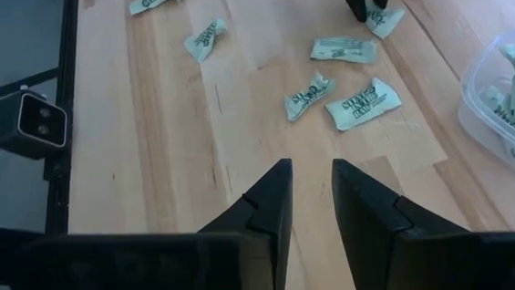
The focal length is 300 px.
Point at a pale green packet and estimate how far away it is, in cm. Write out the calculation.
Location: (296, 103)
Edges: (286, 111), (326, 79)
Apparent span = √((326 − 286)² + (111 − 79)²) = 51 px
Actual span ≈ 4.5 cm
Distance = focal length × actual span ÷ apparent span = 300 × 4.5 ÷ 51 = 26.5 cm
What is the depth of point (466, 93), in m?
0.217
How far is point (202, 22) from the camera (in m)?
0.335
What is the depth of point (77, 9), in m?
0.380
